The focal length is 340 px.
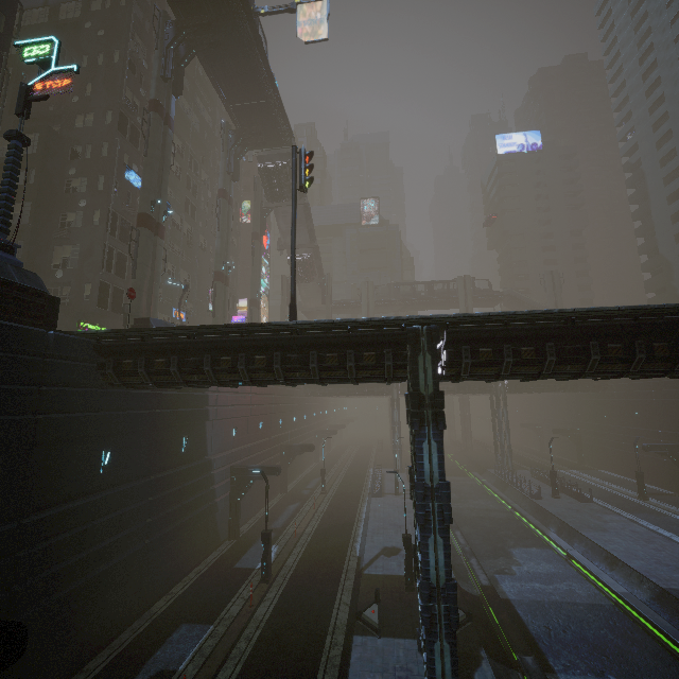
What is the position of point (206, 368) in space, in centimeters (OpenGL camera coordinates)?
(-493, -108, -1258)

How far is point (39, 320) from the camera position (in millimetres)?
11688

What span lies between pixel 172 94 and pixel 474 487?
49.4 m

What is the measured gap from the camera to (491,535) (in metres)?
26.6

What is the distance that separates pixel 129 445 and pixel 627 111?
83.0m

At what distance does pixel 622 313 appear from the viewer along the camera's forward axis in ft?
36.7

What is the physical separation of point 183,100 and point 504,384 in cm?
5331

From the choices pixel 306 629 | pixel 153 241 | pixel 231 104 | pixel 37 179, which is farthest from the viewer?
pixel 231 104

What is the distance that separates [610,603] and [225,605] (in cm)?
1953

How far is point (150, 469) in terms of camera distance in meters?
16.5

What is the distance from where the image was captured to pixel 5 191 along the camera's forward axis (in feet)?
38.4

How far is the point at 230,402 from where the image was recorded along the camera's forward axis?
24.9 m

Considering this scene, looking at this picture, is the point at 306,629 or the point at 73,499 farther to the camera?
the point at 306,629

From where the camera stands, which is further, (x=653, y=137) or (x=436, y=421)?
(x=653, y=137)

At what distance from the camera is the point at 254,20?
2675cm

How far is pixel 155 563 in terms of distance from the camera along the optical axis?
16.6 m

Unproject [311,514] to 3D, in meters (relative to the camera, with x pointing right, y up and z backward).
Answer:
(-2.39, -14.83, -28.84)

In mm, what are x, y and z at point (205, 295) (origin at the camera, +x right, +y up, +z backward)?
(-17344, 5690, -43875)

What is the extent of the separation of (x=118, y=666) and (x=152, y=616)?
2.93 meters

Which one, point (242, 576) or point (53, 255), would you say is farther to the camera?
point (53, 255)

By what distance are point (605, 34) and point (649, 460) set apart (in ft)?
244

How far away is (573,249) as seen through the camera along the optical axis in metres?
71.4

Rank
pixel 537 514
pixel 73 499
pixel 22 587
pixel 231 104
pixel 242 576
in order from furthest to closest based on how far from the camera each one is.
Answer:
1. pixel 231 104
2. pixel 537 514
3. pixel 242 576
4. pixel 73 499
5. pixel 22 587
